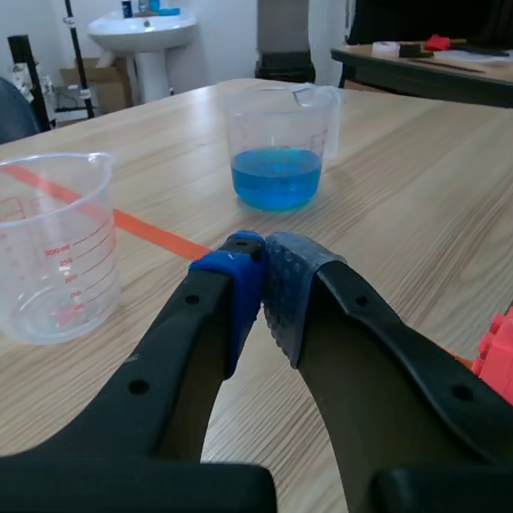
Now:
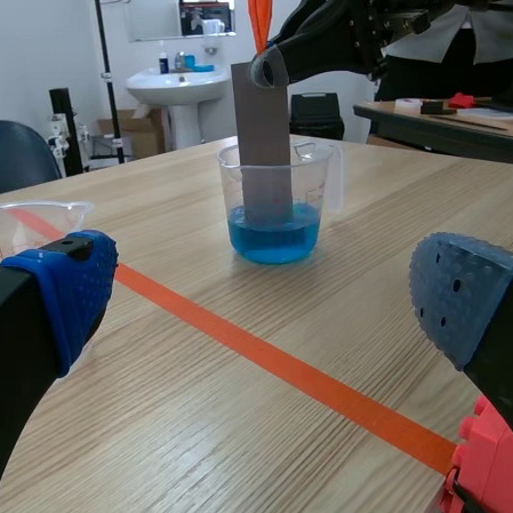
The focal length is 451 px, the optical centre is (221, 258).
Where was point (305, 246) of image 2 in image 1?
[308, 191]
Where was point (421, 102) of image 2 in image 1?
[398, 45]
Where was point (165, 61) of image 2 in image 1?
[128, 4]
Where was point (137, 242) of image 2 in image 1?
[139, 194]
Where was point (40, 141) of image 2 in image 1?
[16, 92]
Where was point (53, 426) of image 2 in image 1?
[97, 368]
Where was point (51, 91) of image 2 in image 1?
[10, 39]
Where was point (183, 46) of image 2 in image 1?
out of view
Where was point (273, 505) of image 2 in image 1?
[316, 420]
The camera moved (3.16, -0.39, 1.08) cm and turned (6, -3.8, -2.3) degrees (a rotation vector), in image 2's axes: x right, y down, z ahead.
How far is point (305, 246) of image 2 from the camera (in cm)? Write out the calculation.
Match in image 1: (308, 191)
Lens distortion: small
With the camera's turn undone = (308, 191) rotated by (-6, 3.8, 2.3) degrees = (340, 242)
Parallax in x = 340 - 305 = 35 px
Pixels from centre = 340 - 221 = 119 px
Depth = (focal length · move right - pixels from centre · move ahead) / parallax = (451 · 3.16 - 119 · 1.08) / 35 = (1425.16 - 128.52) / 35 = 1296.64 / 35 = 37.0 cm
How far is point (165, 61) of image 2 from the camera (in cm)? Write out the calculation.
Match in image 1: (128, 4)
Lens distortion: small
With the camera's turn undone = (128, 4) rotated by (-6, 3.8, 2.3) degrees = (171, 62)
Parallax in x = 171 - 165 = 6 px, too small to triangulate
Estimated depth ≈ 256.6 cm
